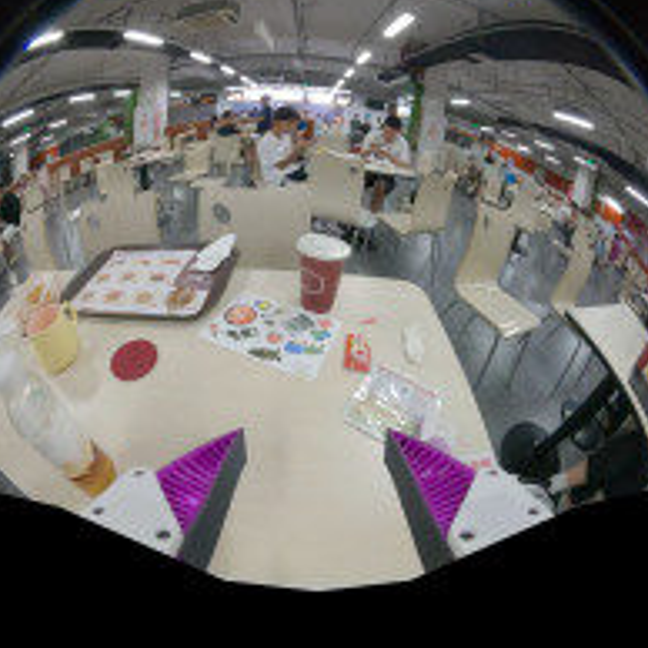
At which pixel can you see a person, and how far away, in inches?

(389, 148), 93.7 inches

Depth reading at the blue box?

no blue box visible

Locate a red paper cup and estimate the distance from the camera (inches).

(322, 272), 19.0 inches

